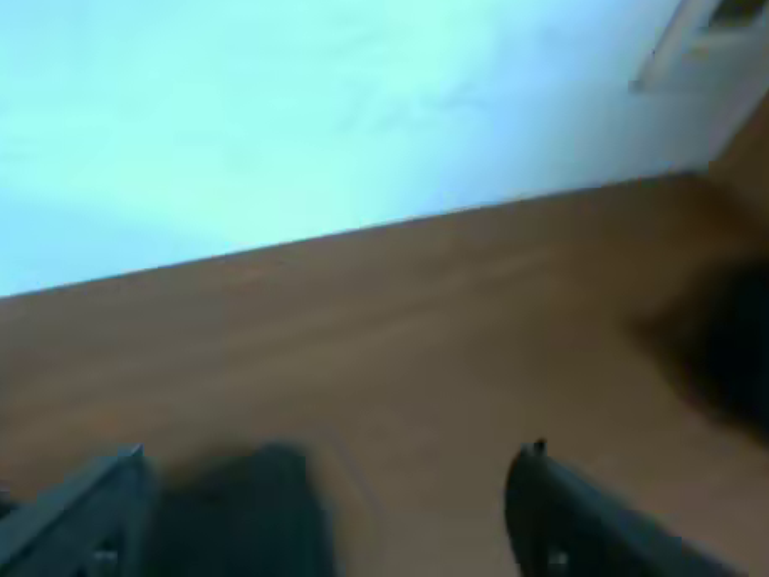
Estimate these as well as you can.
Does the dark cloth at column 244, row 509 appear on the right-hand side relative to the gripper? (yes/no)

No.

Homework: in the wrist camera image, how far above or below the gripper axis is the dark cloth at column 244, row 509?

0.209 m down.

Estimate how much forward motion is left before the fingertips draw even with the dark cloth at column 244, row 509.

0.180 m.

